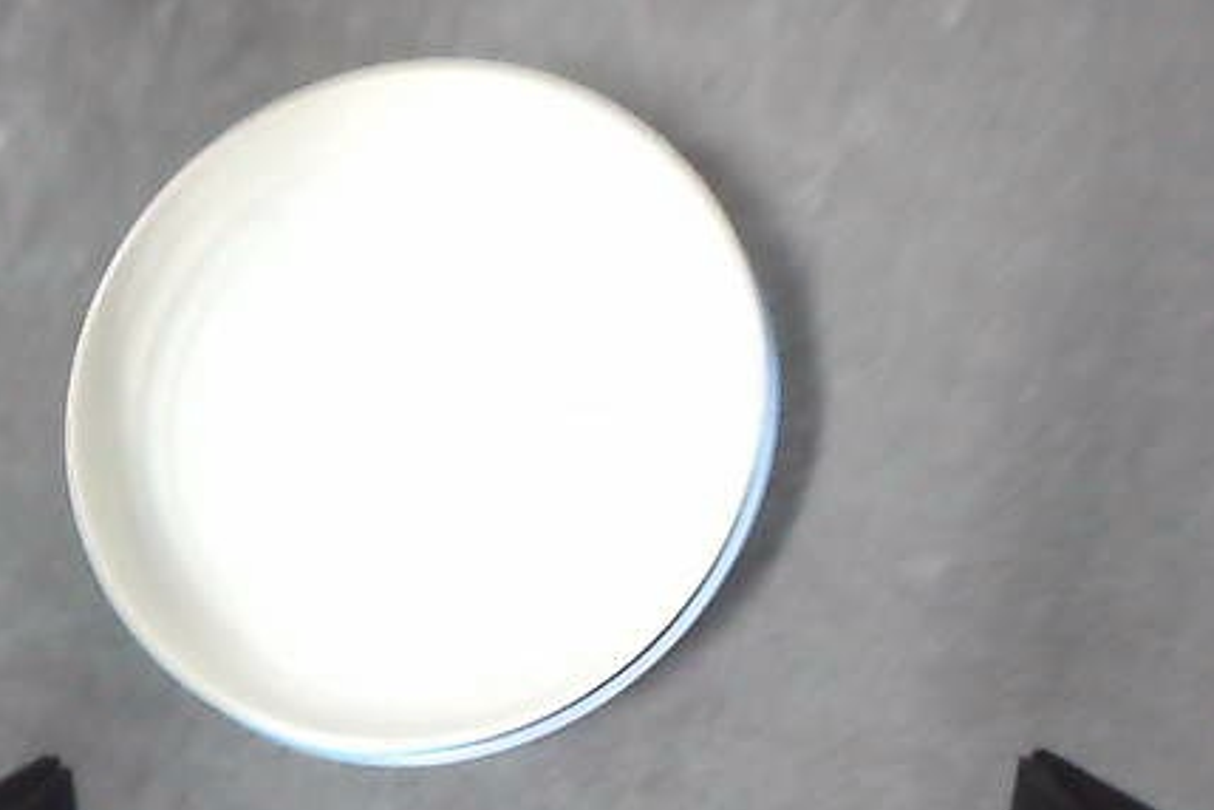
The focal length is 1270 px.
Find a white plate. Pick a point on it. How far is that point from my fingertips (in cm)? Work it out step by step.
Where the fingertips would meet: at (553, 795), depth ≈ 12.3 cm
White plate: at (414, 406), depth ≈ 39.2 cm
Forward = object depth − fingertip depth = 39.2 − 12.3 = 26.9 cm
Right of the fingertips ≈ -4.1 cm
Down from the fingertips ≈ -5.5 cm
Straight-line distance = √(forward² + right² + down²) = √(26.9² + (-4.1)² + (-5.5)²) = 27.8 cm
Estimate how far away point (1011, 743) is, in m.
0.323
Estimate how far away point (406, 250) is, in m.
0.400
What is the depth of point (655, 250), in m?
0.377
